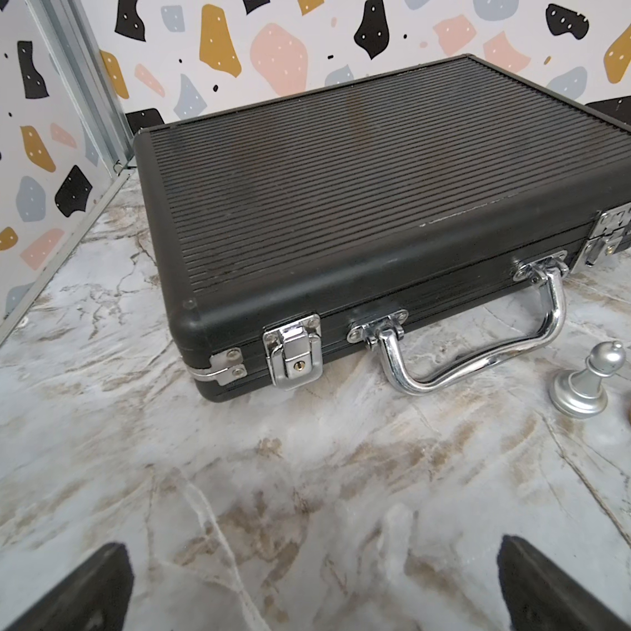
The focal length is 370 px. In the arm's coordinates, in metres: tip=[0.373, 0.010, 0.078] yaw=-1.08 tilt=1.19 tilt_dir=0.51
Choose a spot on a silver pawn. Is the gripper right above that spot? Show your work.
Silver pawn: at (586, 380)
Where the gripper would land: (324, 609)
Offset right in the picture ≈ 0.128 m
Offset up in the picture ≈ 0.081 m
Picture right, in the arm's axes = (cos(yaw), sin(yaw)) = (cos(-1.08), sin(-1.08)) = (0.471, -0.882)
Picture up, in the arm's axes = (-sin(yaw), cos(yaw)) = (0.882, 0.471)
Move = offset right × picture right + offset up × picture up = 0.128 × (0.471, -0.882) + 0.081 × (0.882, 0.471) = (0.132, -0.075) m
Target = tip + move = (0.373, 0.010) + (0.132, -0.075) = (0.505, -0.065) m
Distance to move = √(0.132² + (-0.075)²) = 0.152 m
Lined up (within 0.02 m)? 0.152 ≥ 0.02, so no
